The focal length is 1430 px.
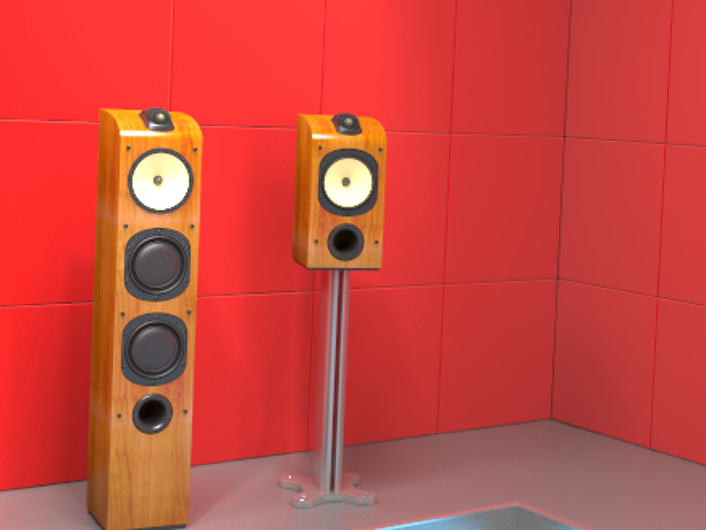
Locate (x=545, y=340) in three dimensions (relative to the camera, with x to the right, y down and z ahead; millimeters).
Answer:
(675, 264, 5018)

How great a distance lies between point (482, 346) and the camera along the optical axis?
4.87m

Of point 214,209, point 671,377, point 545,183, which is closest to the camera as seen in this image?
point 214,209

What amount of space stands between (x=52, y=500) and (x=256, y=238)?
946mm

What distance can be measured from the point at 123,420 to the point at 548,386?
190 centimetres

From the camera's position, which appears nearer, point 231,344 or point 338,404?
point 338,404

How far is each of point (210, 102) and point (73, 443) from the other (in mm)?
1032

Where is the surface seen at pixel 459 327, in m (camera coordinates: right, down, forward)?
(0.36, 0.21, 4.81)

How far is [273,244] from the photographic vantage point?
4.38 metres

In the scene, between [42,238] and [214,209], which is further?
[214,209]

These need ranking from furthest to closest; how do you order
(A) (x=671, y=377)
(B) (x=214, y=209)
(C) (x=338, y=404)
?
(A) (x=671, y=377) → (B) (x=214, y=209) → (C) (x=338, y=404)

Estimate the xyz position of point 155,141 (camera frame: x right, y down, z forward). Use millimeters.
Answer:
(-478, -304, 3566)

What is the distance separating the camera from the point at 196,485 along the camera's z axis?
13.5ft

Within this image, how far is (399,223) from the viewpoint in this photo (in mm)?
4625

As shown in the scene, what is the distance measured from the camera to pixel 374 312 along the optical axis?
15.1 feet

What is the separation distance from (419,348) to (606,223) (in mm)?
761

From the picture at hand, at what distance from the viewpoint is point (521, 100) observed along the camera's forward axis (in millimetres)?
4836

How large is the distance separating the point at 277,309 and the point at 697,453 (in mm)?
1392

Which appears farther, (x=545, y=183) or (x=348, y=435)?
(x=545, y=183)

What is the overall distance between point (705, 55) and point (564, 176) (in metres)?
0.77

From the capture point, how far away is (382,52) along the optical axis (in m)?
4.51

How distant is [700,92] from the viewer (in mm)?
4409

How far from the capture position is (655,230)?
4602 mm
